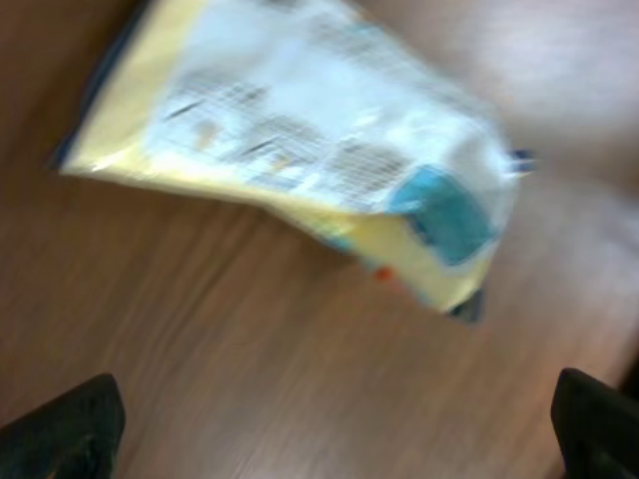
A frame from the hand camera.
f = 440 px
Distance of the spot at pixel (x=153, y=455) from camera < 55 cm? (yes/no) yes
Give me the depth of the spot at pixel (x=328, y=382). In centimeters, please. 27.1 cm
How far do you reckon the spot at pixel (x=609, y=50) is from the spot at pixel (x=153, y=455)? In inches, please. 15.3 in
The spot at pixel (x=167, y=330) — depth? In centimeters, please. 24.0 cm
